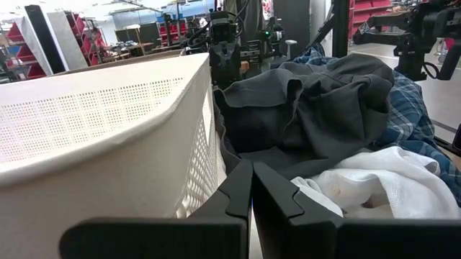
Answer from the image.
one word, left or right: which side of the dark grey garment at x=301, y=114 is the basket at x=117, y=141 on in the picture? -> Left.
down or up in the image to bring the gripper closer to the basket at x=117, y=141? -> Up.
To end up at the dark grey garment at x=301, y=114, does the basket at x=117, y=141 have to move farther from the camera or closer to it? -> Farther.
